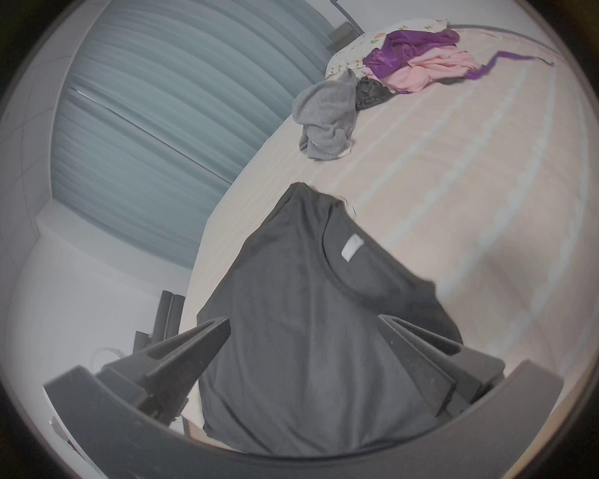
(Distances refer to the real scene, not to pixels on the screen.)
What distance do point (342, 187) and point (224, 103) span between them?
1.428 m

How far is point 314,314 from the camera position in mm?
195

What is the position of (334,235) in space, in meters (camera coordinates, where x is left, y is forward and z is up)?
(-0.051, 0.229, 0.006)

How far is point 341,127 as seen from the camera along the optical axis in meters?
0.302

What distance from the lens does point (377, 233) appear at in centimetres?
18.7

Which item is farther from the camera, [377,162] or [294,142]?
[294,142]

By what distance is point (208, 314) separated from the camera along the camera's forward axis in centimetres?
42.8

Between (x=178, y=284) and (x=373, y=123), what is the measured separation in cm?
273.4

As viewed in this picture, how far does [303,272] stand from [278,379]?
0.531 feet

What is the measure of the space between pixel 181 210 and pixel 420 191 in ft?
6.770

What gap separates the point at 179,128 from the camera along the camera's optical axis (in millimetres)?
1023

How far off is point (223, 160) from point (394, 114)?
1.491 metres

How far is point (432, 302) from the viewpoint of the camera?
0.110m

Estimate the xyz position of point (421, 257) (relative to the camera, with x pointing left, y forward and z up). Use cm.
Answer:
(-12.4, 14.0, -1.8)

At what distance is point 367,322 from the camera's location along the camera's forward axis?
14.7cm

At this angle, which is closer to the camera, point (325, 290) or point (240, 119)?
point (325, 290)

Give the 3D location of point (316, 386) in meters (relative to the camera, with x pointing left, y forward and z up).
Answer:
(-0.020, 0.145, -0.168)

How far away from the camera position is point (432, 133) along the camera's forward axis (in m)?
0.168

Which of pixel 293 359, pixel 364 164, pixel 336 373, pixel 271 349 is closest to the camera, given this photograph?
pixel 336 373

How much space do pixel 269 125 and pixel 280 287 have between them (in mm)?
1444

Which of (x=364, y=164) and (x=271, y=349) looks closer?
(x=271, y=349)

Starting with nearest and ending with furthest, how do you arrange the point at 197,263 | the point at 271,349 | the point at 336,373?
the point at 336,373
the point at 271,349
the point at 197,263

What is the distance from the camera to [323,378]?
0.479ft
